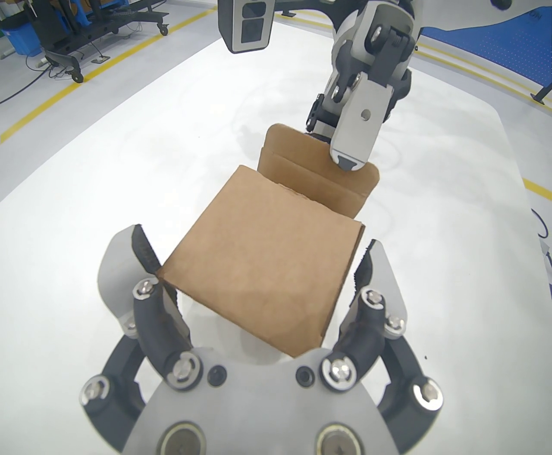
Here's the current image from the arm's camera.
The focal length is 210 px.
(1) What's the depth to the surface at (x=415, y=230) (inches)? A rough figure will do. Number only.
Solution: 9
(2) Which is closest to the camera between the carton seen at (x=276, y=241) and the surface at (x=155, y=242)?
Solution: carton seen at (x=276, y=241)
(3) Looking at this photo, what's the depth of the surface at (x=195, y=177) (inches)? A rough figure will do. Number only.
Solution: 9
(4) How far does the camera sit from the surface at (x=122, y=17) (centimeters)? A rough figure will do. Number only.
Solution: 160
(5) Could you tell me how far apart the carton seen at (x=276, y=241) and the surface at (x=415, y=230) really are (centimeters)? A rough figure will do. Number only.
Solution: 20
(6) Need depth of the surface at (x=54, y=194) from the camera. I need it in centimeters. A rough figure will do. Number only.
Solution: 20
